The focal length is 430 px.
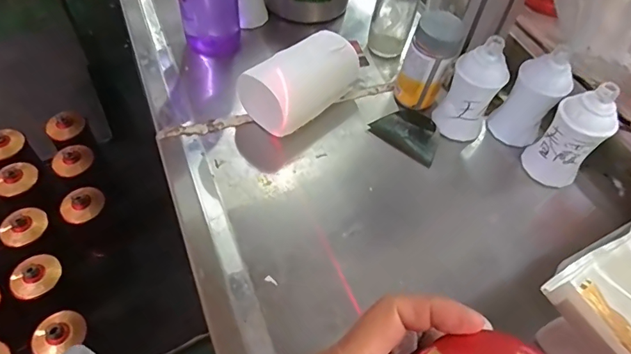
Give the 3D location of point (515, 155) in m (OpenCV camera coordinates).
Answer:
(0.238, -0.026, 0.518)

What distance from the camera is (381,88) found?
56.0 centimetres

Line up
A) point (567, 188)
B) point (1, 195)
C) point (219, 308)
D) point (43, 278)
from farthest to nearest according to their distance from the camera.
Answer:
point (1, 195)
point (43, 278)
point (567, 188)
point (219, 308)

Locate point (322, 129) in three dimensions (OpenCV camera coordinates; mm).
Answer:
(9, -58, 525)

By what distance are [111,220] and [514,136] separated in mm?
868

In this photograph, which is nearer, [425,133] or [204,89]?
[425,133]

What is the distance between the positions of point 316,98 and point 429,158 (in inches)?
5.70

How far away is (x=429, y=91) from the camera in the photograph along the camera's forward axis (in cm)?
51.1

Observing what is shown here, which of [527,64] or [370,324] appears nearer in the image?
[370,324]

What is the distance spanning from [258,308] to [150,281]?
2.054 feet

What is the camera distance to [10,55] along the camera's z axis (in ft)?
4.542

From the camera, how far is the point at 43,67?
143.5cm

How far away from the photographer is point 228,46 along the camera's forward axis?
0.568 metres

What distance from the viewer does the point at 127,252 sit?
0.900m

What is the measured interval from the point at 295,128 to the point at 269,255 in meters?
0.149

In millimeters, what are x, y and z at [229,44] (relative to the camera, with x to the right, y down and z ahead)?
(-113, -174, 568)

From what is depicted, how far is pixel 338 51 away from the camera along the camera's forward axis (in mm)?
490

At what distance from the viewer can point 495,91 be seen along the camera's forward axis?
46.7cm

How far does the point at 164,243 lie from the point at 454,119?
0.677 m

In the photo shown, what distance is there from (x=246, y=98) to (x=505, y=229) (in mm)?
340

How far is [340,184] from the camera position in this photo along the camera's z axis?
501 millimetres

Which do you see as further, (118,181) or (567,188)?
(118,181)

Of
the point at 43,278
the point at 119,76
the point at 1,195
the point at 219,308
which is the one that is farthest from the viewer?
the point at 119,76
